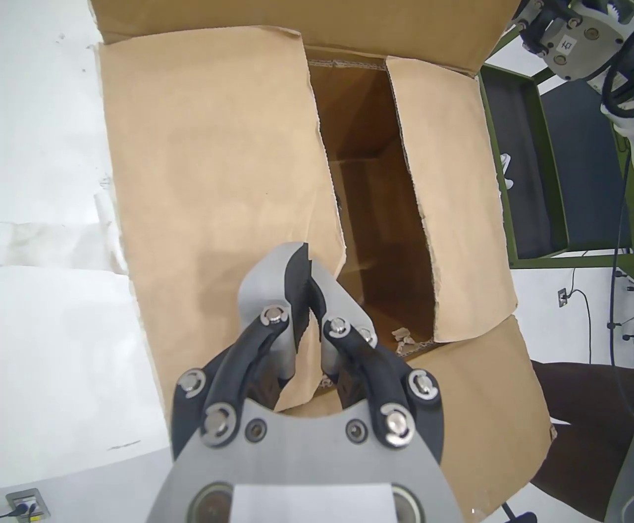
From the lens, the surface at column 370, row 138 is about 30.9 cm away.
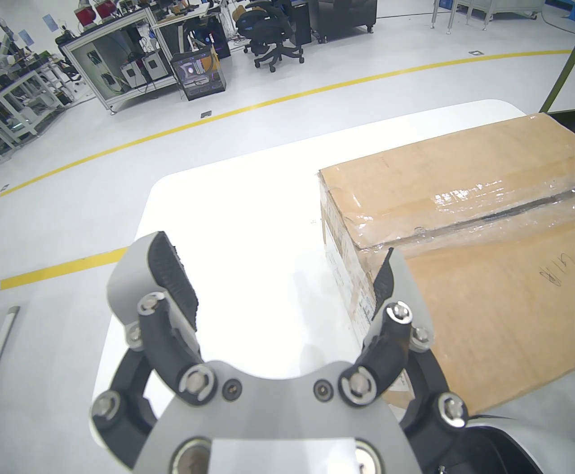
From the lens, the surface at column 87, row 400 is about 84.5 cm away.
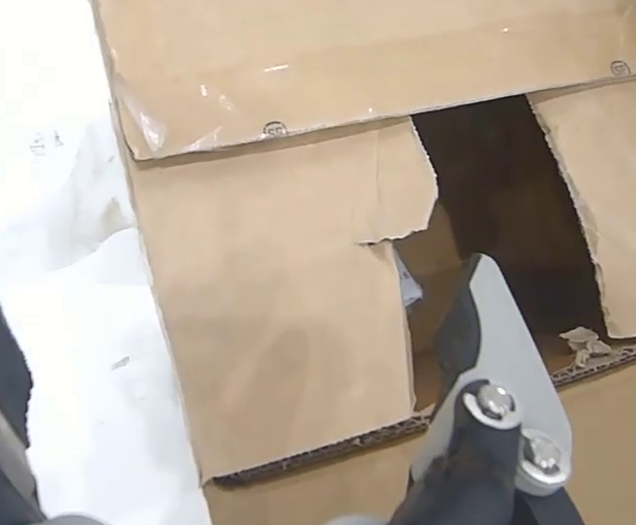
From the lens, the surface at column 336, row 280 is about 19.7 cm away.
